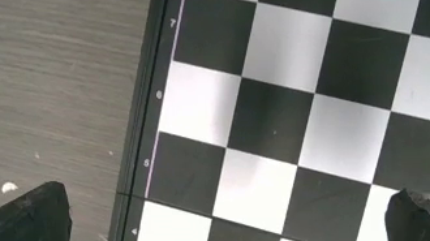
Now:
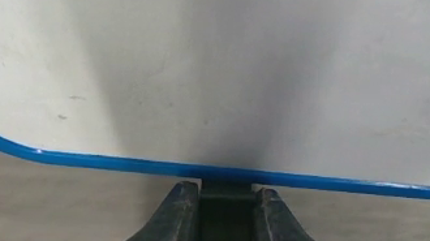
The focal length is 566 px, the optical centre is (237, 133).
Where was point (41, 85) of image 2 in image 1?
out of view
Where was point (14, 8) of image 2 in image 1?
out of view
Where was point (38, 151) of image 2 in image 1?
out of view
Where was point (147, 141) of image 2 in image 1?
out of view
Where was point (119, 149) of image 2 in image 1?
out of view
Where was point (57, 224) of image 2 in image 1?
out of view
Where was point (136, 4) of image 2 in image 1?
out of view
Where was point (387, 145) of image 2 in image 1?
out of view
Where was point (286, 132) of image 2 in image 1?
out of view
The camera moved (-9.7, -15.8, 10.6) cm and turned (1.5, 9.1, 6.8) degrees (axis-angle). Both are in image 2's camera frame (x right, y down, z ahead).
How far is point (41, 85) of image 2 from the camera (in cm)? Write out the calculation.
Match in image 1: out of view, so can't triangulate
Depth ≈ 11.8 cm
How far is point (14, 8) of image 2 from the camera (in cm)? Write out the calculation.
Match in image 1: out of view, so can't triangulate
Depth ≈ 9.9 cm
